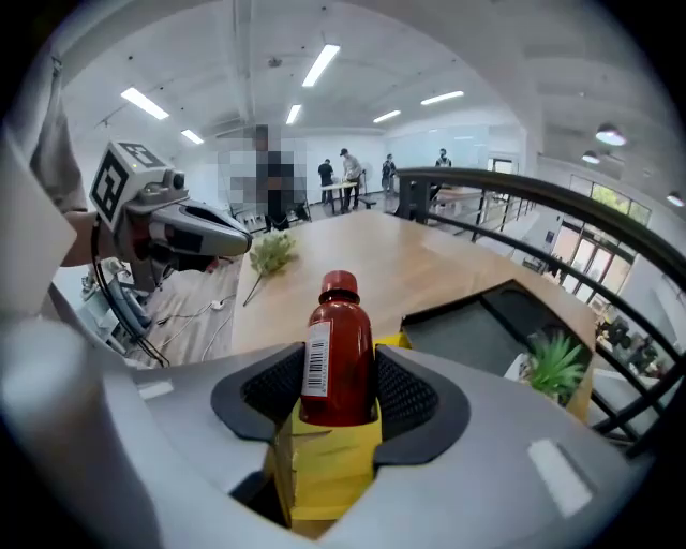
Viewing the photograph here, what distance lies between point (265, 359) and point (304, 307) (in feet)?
0.979

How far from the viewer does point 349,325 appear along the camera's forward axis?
96mm

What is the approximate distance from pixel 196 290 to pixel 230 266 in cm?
67.5

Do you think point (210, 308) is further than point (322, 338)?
Yes

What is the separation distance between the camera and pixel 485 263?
407 mm

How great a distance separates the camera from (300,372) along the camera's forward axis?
0.288ft

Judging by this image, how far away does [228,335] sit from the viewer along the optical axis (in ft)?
3.853

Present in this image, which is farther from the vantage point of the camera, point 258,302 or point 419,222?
point 419,222

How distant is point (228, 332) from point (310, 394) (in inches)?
60.50

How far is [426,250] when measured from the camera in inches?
20.46

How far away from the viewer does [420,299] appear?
33.5cm

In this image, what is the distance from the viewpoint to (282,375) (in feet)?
0.235

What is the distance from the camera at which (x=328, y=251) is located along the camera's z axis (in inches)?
23.68

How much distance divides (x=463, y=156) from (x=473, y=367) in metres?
5.746

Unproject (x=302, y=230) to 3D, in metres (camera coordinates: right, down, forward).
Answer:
(-0.210, -0.226, 0.893)

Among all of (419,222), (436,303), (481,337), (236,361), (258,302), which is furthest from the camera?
(419,222)

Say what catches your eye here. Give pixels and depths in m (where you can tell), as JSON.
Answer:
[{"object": "open yellow-lined box", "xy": [328, 472]}, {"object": "small red plastic bottle", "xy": [339, 347], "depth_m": 0.088}]

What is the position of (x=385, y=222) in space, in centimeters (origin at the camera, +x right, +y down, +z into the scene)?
(24.4, -25.5, 83.8)
